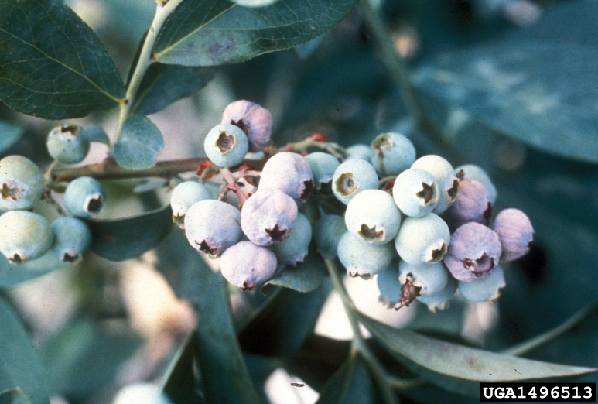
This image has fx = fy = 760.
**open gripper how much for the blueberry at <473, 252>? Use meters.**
0.014 m

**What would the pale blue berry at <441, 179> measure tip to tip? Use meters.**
0.012 m

